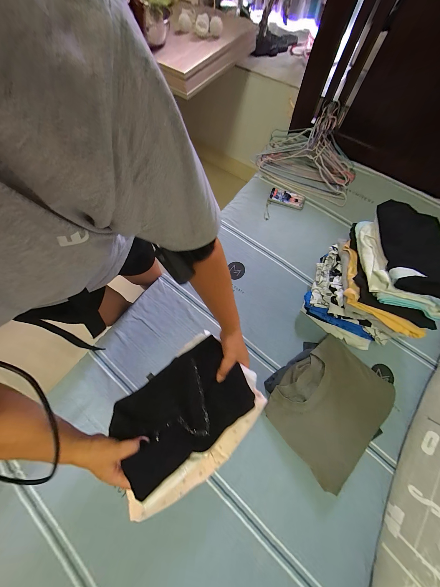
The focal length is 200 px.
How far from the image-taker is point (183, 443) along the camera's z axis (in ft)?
1.201

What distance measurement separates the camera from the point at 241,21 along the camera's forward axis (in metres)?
0.931

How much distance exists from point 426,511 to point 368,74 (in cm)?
135.1

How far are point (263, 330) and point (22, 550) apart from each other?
847mm

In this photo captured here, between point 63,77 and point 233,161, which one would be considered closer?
point 63,77

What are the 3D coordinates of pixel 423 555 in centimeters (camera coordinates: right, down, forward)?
(42.8, 55.1, 41.1)

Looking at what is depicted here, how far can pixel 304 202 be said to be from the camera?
82.6 cm

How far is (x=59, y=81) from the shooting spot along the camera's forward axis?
92 mm

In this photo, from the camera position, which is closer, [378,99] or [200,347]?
[200,347]

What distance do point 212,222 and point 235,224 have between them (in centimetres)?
60.6

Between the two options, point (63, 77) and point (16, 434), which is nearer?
point (63, 77)

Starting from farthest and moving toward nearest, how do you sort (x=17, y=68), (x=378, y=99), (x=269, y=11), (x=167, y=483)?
(x=269, y=11), (x=378, y=99), (x=167, y=483), (x=17, y=68)

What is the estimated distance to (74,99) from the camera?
0.099 m

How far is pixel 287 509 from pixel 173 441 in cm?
45.5

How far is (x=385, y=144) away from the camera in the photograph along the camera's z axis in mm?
855

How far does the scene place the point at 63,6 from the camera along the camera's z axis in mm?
82

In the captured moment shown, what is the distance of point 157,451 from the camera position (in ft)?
1.167

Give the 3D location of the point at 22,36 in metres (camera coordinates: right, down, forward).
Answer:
(-0.080, -0.104, 0.079)

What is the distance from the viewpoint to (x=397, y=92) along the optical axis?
2.380 ft

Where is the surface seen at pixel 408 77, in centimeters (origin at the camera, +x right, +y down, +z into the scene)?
(65.4, -75.1, 67.8)

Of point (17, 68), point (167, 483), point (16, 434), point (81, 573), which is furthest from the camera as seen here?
point (81, 573)

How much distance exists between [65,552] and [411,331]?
3.340 ft

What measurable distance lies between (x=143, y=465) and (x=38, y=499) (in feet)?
1.463
